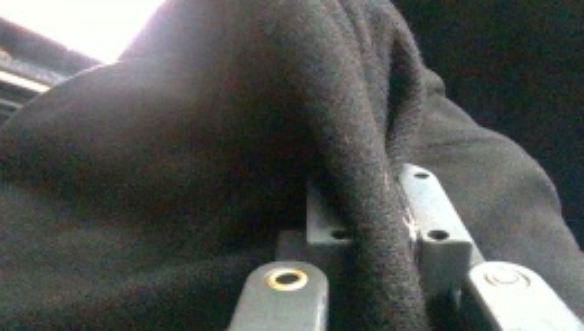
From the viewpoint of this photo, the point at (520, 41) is 1.60 metres away.
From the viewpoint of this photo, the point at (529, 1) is 1.62 metres away.
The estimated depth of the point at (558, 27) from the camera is 1.54 metres.
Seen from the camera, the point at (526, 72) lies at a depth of 1.56 metres.
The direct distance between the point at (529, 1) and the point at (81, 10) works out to 1.53 metres.
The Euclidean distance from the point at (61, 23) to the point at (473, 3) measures 1.43 metres.
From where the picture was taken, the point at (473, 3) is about 1.74 metres away.
